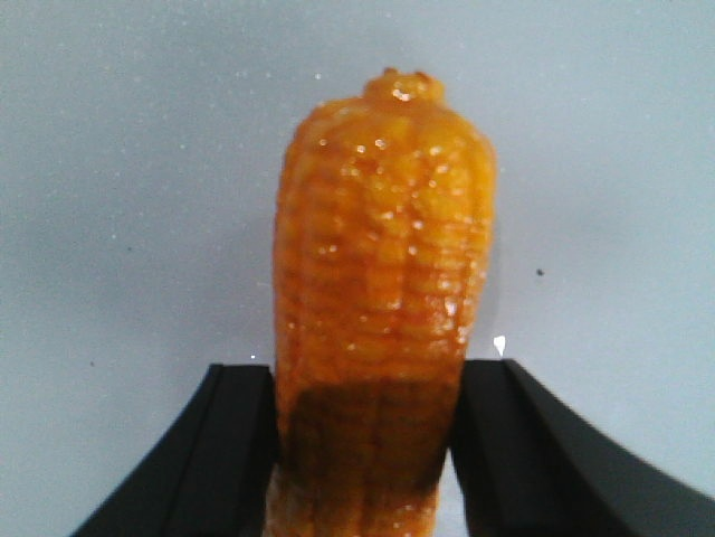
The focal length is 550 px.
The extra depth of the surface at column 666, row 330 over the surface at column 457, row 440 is four centimetres.
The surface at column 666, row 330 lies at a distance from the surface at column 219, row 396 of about eleven centimetres.
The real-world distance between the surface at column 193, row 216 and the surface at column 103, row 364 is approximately five centimetres.
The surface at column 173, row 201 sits fourteen centimetres from the camera.
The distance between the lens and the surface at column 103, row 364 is fifteen centimetres.
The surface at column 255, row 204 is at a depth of fourteen centimetres.
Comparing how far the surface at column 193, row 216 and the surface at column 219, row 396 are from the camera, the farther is the surface at column 193, row 216.
